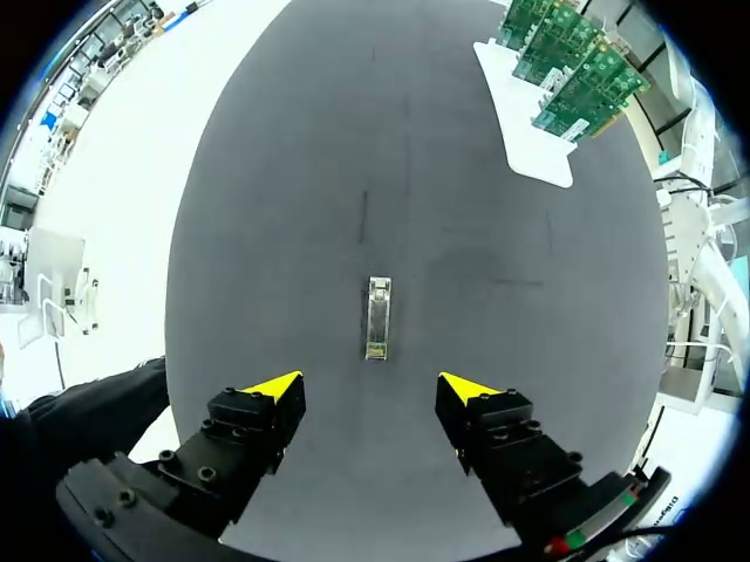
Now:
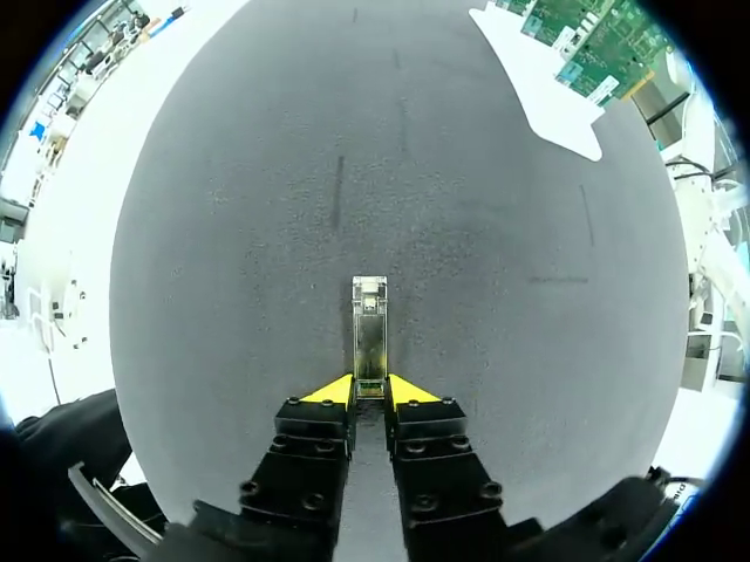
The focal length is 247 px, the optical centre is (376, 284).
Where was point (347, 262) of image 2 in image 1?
[367, 267]
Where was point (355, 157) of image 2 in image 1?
[375, 186]
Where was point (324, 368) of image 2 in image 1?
[345, 344]
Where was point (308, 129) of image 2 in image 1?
[338, 159]
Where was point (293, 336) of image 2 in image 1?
[325, 319]
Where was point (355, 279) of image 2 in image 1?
[372, 278]
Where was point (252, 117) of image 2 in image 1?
[289, 142]
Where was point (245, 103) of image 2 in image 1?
[281, 127]
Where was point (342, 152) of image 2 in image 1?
[365, 182]
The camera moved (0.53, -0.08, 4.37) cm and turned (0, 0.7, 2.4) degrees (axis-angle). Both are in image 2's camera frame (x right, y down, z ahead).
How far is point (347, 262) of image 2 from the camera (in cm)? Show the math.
Match in image 1: (367, 267)
Lens distortion: small
Without the rotation = (367, 267) rotated by (0, -0.7, -2.4) degrees = (363, 267)
Parallax in x = 363 - 347 = 16 px
Pixels from centre = 363 - 376 = -13 px
Depth = (focal length * move right - pixels from centre * move ahead) / parallax = (247 * 0.53 - (-13) * 4.37) / 16 = (130.91 - (-56.81)) / 16 = 187.72 / 16 = 11.7 cm
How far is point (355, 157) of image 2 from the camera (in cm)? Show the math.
Match in image 1: (375, 186)
Lens distortion: too large to triangulate
Depth ≈ 11.7 cm
